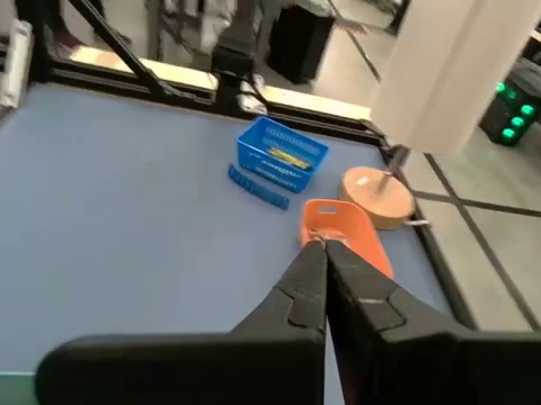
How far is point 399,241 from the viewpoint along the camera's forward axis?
63.0cm

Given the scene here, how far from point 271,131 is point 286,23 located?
245.2cm

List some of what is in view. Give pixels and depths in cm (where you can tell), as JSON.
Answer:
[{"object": "blue strip", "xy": [256, 188], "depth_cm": 62.2}, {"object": "blue tray", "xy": [281, 150]}]

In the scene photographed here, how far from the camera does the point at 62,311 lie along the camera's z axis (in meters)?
0.409

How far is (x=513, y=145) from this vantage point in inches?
129.93

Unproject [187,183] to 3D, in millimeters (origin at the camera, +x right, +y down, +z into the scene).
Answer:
(-134, -31, 607)

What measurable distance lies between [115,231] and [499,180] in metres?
2.966

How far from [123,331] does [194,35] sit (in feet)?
10.044

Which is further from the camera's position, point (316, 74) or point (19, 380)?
point (316, 74)

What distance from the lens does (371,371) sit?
66 mm

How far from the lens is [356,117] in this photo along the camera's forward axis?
934 millimetres

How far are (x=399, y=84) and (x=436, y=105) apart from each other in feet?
0.196

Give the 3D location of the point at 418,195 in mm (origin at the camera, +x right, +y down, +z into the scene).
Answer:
(933, -47, 2270)

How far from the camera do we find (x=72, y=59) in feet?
2.533

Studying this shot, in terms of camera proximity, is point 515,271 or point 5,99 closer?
point 5,99

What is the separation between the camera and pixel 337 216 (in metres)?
0.590

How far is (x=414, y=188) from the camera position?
2.311m

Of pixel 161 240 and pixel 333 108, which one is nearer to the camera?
pixel 161 240
